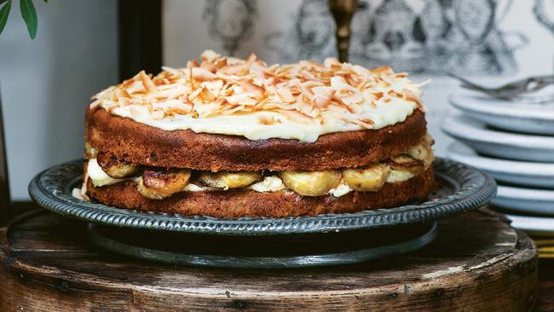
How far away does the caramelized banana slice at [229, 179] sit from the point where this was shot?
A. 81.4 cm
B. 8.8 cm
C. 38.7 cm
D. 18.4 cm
A.
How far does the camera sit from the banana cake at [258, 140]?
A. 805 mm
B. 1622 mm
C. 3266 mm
A.
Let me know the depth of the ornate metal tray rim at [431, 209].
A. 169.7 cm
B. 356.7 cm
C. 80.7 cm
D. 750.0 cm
C.
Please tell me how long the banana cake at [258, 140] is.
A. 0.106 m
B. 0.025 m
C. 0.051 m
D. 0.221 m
D.
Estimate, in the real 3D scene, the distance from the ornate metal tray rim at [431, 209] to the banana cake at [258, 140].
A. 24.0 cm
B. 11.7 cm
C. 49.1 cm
B.
